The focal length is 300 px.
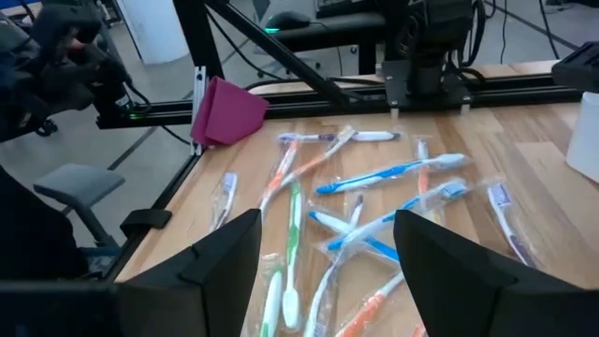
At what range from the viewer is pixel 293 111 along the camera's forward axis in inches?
21.37

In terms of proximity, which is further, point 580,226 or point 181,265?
point 580,226

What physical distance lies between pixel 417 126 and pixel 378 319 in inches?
12.38

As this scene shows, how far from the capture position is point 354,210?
0.34 meters

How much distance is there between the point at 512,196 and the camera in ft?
1.07

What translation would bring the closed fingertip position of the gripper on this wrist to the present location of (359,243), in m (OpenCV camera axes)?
(0.044, 0.049, 0.168)

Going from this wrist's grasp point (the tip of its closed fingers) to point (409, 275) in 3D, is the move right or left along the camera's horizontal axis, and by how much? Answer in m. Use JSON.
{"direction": "right", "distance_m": 0.023}

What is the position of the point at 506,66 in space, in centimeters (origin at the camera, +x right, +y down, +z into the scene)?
(39.8, -19.8, 57.8)

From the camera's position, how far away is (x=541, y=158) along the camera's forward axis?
0.37 metres

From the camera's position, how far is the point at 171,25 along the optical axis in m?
3.48

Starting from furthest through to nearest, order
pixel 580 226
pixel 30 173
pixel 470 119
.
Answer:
pixel 30 173, pixel 470 119, pixel 580 226

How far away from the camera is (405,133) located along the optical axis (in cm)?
45.4

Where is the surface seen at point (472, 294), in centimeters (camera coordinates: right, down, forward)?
(3.7, 2.7, 6.5)

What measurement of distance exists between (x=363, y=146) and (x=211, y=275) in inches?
15.63

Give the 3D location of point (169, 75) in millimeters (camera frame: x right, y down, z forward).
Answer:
(-1414, -1034, 3301)

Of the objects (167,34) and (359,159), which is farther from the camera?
(167,34)

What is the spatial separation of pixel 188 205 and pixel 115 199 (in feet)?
5.61

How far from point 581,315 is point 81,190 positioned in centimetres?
67.7

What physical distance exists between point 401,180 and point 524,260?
0.15 meters

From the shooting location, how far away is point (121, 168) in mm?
2091

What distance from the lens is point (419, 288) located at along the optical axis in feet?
0.29

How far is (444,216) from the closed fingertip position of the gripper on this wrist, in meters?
0.25

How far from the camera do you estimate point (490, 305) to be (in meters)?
0.06

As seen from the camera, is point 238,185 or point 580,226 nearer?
point 580,226

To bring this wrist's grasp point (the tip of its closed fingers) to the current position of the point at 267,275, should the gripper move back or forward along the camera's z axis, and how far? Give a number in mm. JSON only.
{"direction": "forward", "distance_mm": 177}

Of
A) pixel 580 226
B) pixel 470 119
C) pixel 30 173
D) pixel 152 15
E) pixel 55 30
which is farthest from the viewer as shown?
pixel 152 15

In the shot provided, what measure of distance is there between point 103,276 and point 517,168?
0.48 metres
